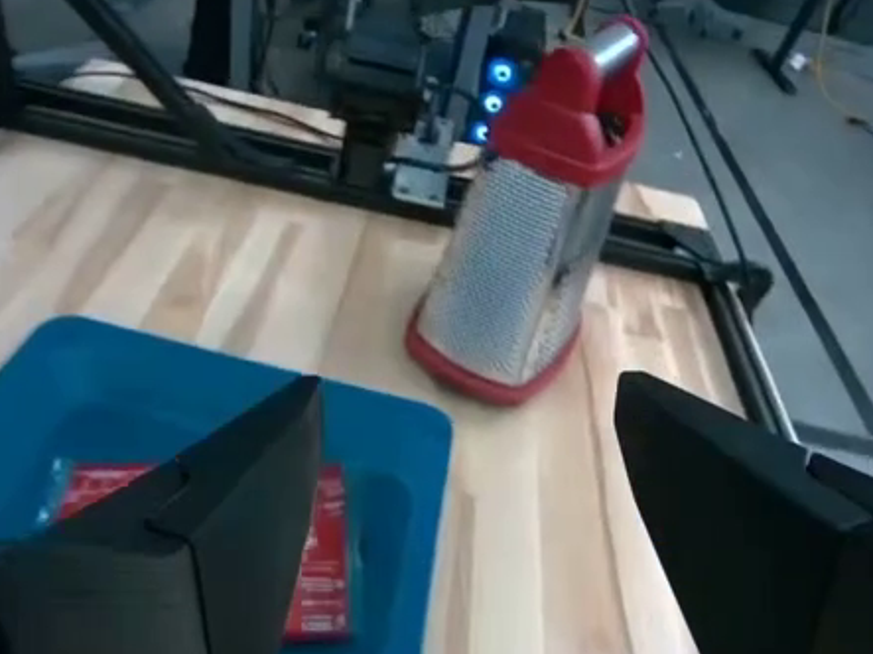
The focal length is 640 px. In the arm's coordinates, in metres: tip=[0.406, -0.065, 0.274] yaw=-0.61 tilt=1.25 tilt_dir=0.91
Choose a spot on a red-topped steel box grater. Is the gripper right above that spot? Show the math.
Red-topped steel box grater: pixel (531, 247)
Where the gripper would land: below the picture
Error right in the picture: about 0.078 m
Error up in the picture: about 0.263 m
Picture right, in the arm's axes = (cos(yaw), sin(yaw)) = (cos(-0.61), sin(-0.61)) = (0.820, -0.573)
Picture up, in the arm's axes = (-sin(yaw), cos(yaw)) = (0.573, 0.820)
Move = error right * picture right + error up * picture up = 0.078 * (0.820, -0.573) + 0.263 * (0.573, 0.820) = (0.215, 0.171) m
Target = tip + move = (0.406, -0.065) + (0.215, 0.171) = (0.621, 0.106) m
Length of the move = sqrt(0.215^2 + 0.171^2) = 0.275 m
Lined up (within 0.02 m)? 0.275 >= 0.02, so no
